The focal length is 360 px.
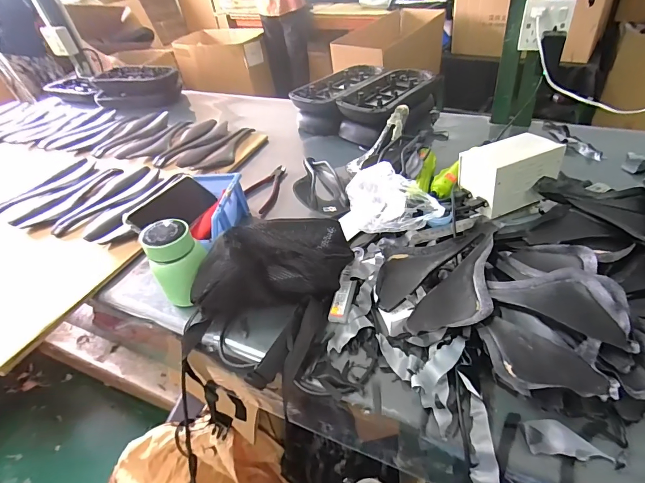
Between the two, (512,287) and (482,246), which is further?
(482,246)

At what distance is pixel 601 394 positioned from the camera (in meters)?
0.335

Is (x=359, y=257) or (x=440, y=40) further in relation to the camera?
(x=440, y=40)

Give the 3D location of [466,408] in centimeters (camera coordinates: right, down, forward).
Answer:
(16.2, 18.8, 39.2)

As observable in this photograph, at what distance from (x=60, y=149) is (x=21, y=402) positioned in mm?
1096

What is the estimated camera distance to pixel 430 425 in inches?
15.44

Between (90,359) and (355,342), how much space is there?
1.361 m

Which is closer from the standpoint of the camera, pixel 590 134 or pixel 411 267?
pixel 411 267

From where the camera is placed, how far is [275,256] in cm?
51.8

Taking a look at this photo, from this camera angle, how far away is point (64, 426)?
4.825 ft

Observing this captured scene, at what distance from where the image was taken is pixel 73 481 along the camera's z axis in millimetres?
1313

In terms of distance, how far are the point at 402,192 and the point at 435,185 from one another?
0.086 meters

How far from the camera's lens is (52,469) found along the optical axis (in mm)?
1358

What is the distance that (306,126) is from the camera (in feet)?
3.162

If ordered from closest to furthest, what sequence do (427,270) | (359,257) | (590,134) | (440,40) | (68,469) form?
1. (427,270)
2. (359,257)
3. (590,134)
4. (68,469)
5. (440,40)

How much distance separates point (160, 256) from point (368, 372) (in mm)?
326

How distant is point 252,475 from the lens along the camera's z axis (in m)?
0.931

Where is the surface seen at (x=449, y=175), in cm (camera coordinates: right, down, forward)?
(24.1, -12.5, 66.4)

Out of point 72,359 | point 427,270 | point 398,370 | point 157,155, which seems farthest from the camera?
point 72,359

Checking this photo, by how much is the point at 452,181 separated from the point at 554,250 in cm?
22.4

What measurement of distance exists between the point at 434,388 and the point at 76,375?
171.8 centimetres

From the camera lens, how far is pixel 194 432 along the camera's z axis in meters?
0.896

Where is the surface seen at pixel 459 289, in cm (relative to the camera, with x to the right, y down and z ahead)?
(18.4, 6.5, 46.8)
